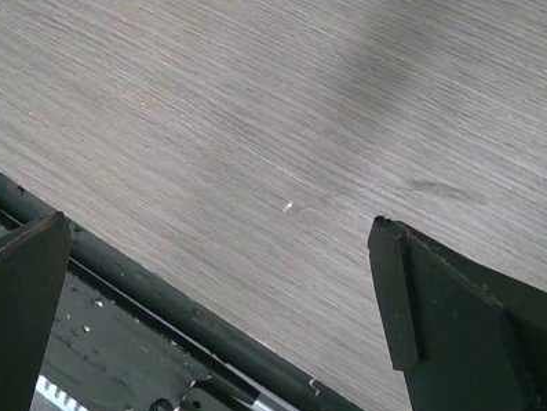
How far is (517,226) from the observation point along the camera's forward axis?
289 millimetres

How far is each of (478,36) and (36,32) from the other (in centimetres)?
27.1

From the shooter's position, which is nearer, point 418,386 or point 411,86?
point 418,386

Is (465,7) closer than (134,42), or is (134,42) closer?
(465,7)

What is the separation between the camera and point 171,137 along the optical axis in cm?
33.5

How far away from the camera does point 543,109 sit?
0.27 meters

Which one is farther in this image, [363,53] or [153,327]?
[153,327]

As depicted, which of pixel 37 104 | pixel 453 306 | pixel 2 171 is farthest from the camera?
pixel 2 171

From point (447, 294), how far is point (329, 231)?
21.5 cm

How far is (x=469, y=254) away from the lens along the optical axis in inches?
11.87

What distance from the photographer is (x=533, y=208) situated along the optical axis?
283 mm

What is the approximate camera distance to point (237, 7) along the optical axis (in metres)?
0.29

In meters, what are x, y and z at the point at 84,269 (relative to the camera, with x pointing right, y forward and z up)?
(-0.147, 0.413, -0.050)

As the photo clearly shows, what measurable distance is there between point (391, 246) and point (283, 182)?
18.3cm

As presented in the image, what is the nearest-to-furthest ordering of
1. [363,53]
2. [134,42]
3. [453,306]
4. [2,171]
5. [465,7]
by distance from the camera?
[453,306] < [465,7] < [363,53] < [134,42] < [2,171]

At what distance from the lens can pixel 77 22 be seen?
329 mm

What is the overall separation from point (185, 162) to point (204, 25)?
0.279 feet

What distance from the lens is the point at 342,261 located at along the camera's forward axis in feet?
1.07

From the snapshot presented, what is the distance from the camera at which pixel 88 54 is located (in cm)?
33.4

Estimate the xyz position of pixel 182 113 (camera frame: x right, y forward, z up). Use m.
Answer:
(-0.056, 0.327, 0.057)

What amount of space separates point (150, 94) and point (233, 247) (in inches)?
4.33

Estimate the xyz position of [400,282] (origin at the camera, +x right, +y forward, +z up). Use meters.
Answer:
(0.030, 0.134, -0.018)

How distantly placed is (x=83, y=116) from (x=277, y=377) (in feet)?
0.72
